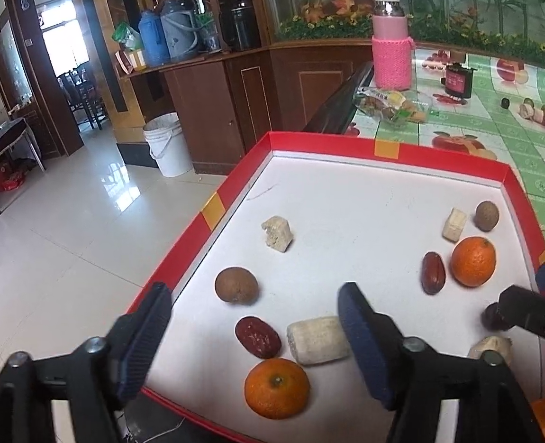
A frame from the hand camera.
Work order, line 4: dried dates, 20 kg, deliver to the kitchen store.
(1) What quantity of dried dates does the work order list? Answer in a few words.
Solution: 20 kg
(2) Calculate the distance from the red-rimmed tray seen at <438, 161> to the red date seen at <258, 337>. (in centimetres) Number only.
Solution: 22.9
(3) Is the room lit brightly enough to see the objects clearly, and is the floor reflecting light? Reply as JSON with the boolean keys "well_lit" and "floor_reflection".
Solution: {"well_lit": true, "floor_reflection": true}
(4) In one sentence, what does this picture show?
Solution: A dark gripper reaches over a white tray with a coloured rim that holds assorted small round, oval and chunky food-like items, in a room with a shiny tiled floor and wooden furniture.
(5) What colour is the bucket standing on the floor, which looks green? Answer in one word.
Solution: White
